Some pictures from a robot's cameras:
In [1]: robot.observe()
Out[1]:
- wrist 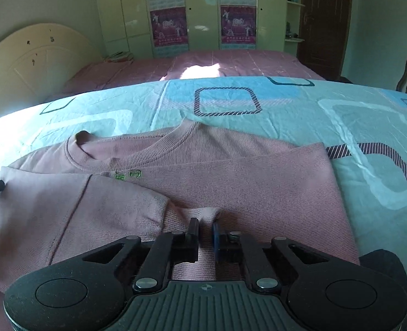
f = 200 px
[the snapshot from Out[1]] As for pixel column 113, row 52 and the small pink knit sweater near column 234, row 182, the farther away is pixel column 113, row 52.
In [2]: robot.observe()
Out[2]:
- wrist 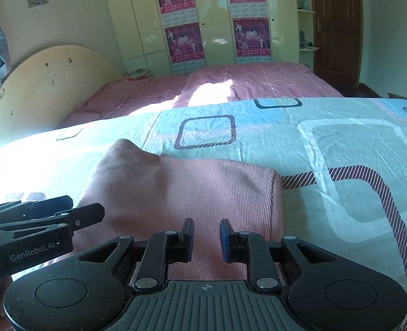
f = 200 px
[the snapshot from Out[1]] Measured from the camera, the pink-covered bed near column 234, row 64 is 122.4 cm away.
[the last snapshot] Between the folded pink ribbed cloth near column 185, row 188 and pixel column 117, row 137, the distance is 25.5 cm.
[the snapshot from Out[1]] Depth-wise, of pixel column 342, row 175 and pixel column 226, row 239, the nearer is pixel column 226, row 239.
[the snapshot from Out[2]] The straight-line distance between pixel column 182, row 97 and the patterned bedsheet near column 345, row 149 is 96.8 cm.
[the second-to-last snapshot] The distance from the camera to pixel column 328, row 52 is 228.5 cm.
